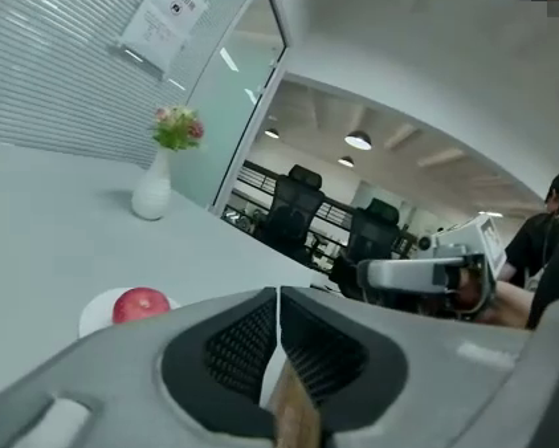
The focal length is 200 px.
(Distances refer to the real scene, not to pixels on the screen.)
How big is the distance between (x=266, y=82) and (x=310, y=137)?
268.4 cm

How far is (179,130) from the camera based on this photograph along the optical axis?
428 mm

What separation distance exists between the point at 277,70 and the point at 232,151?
3.491ft

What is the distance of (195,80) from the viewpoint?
39.08 inches

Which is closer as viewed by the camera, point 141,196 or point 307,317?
point 307,317

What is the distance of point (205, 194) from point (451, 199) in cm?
531.2

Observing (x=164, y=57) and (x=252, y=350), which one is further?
(x=164, y=57)

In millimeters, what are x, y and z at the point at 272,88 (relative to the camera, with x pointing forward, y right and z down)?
(1921, -89, -1519)

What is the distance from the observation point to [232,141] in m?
1.936

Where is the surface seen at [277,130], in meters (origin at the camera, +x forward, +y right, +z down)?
(4.524, -0.055, -2.278)

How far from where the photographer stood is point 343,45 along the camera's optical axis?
5.447 feet

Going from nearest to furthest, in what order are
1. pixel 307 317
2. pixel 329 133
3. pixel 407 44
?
1. pixel 307 317
2. pixel 407 44
3. pixel 329 133

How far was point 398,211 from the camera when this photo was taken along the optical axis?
5.590ft

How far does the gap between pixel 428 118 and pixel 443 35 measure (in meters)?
1.227

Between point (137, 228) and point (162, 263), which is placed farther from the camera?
point (137, 228)

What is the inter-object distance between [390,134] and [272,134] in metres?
2.800

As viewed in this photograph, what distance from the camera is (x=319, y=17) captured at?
1645mm

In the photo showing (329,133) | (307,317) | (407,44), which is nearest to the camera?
(307,317)

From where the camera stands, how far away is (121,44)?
1.651ft

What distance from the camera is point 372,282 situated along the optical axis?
16.8 centimetres

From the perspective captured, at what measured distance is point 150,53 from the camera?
646 millimetres

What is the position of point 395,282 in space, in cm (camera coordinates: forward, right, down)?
(16.0, 10.0, 5.4)

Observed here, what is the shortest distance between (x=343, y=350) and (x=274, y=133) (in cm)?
504.4
